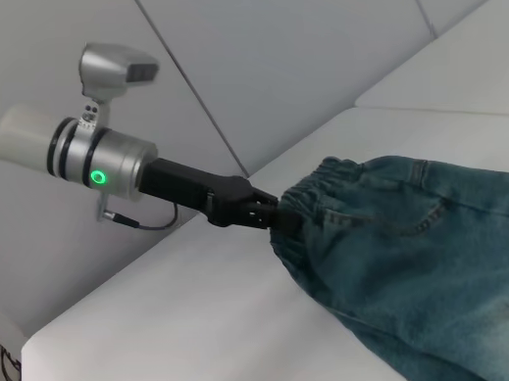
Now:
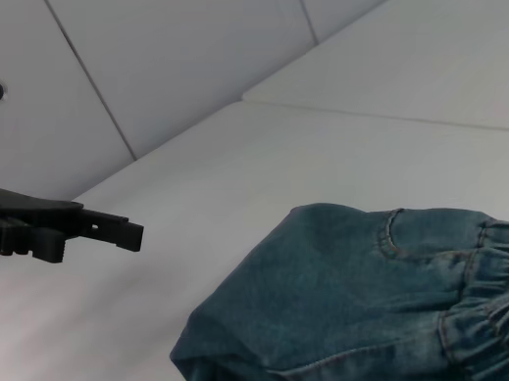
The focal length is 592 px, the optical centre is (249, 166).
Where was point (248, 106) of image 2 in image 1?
[362, 112]
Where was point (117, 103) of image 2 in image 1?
[225, 119]
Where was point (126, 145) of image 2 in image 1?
[236, 161]
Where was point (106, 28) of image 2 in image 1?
[211, 45]
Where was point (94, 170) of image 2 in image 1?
hidden
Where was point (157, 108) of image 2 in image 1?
[266, 121]
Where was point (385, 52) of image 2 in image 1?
out of view
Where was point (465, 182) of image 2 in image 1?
out of view
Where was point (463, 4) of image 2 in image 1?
out of view
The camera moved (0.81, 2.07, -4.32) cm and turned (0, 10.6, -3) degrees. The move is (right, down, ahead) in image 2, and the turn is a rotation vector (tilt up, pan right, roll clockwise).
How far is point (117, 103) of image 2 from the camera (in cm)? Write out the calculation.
In image 1: (225, 119)
Lens distortion: small
With the camera's turn undone = (225, 119) rotated by (0, -10.6, 3) degrees = (116, 114)
Parallax in y = 114 - 103 = 11 px
Pixels from centre = 114 - 166 = -52 px
Depth = (focal length × move down - pixels from centre × move ahead) / parallax = (592 × 2.07 - (-52) × (-4.32)) / 11 = (1225.44 - 224.64) / 11 = 1000.8 / 11 = 91.0 cm
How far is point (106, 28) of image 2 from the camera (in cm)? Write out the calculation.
In image 1: (211, 45)
Lens distortion: small
With the camera's turn undone = (211, 45) rotated by (0, -10.6, 3) degrees = (105, 37)
Parallax in y = 37 - 28 = 9 px, too small to triangulate
Estimated depth ≈ 87.0 cm
